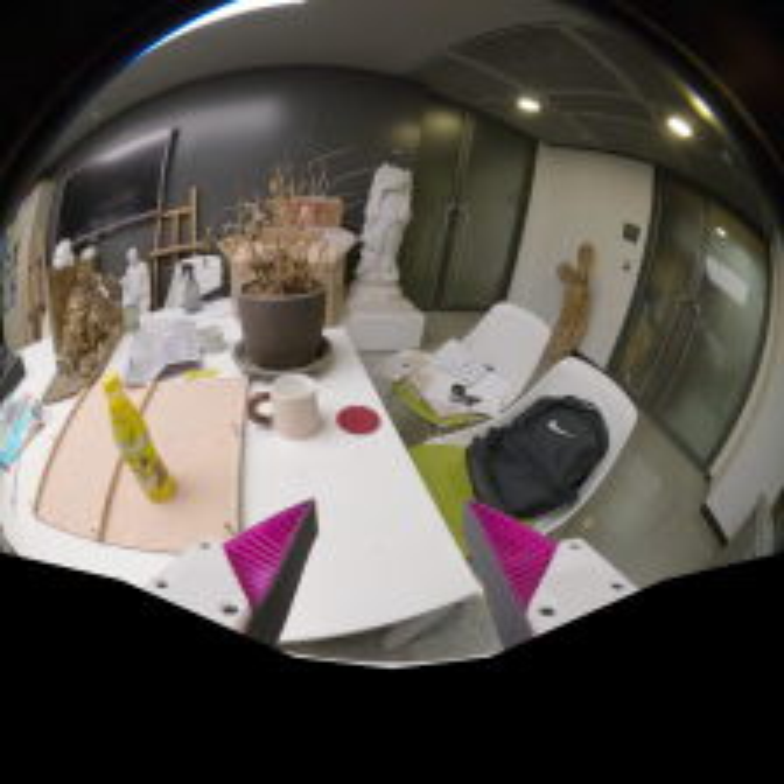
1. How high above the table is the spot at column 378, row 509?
about 0.0 in
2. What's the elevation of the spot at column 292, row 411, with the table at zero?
about 2.5 in
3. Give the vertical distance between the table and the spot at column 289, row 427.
about 1.2 in
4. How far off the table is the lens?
about 16.2 in
